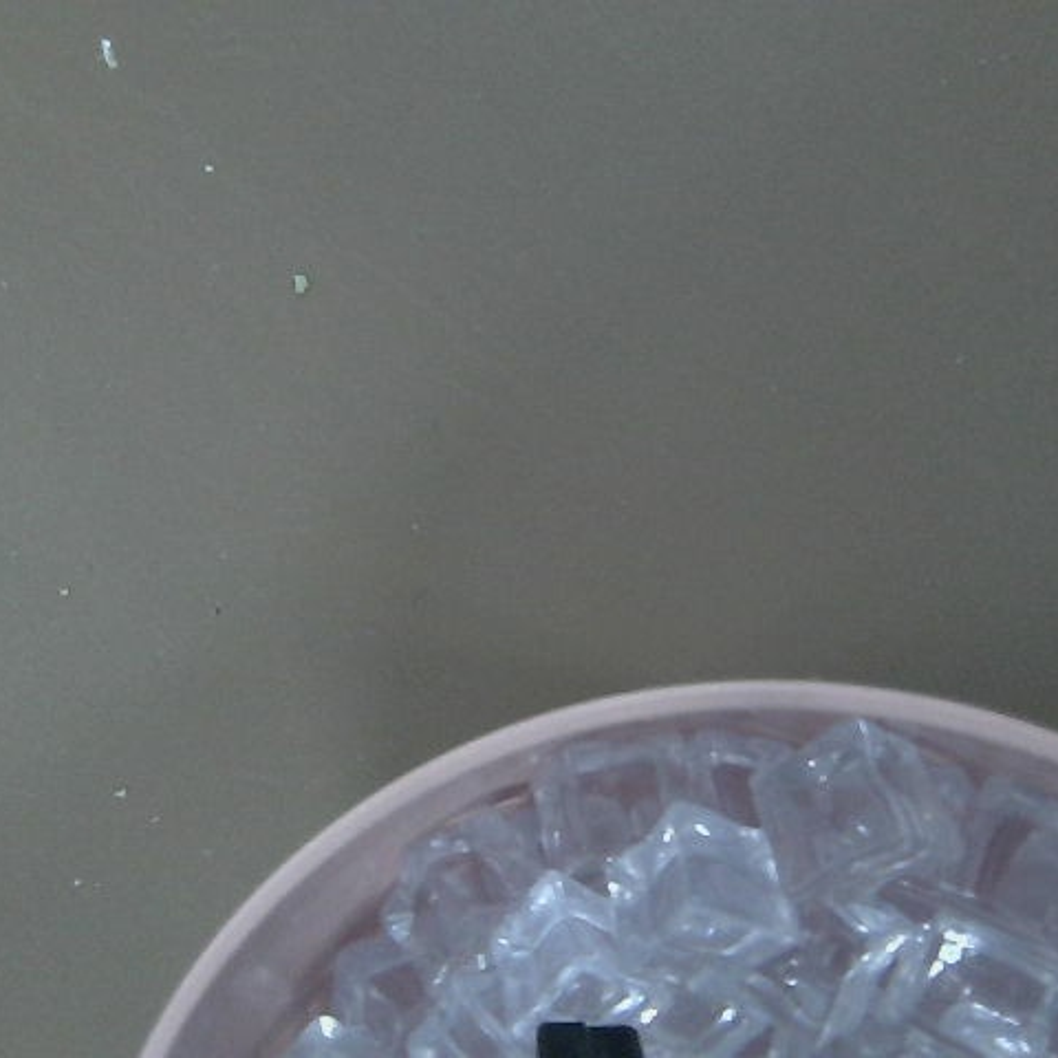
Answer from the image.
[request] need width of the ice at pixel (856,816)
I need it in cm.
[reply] Side to side, the width of the ice at pixel (856,816) is about 2.9 centimeters.
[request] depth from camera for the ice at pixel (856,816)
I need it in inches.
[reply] The depth of the ice at pixel (856,816) is 6.9 inches.
